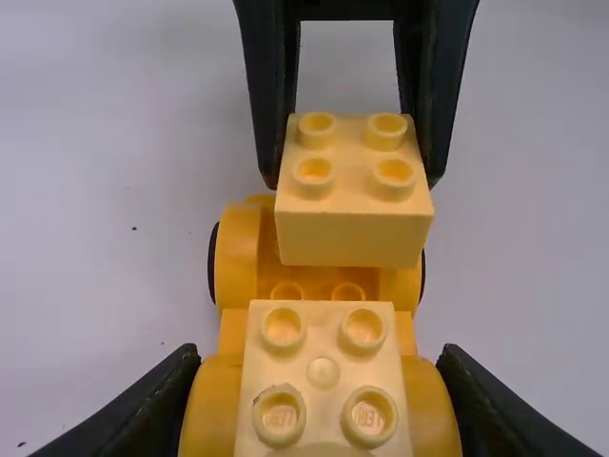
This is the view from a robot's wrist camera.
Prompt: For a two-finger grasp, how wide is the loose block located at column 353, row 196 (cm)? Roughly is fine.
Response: Around 3 cm across.

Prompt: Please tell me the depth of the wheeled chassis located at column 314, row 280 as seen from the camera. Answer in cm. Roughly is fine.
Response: Maybe 11 cm.

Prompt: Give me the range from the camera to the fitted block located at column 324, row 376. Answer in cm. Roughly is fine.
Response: The fitted block located at column 324, row 376 sits about 7 cm away.

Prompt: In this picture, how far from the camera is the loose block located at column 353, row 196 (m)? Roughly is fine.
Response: Looks like 0.08 m.

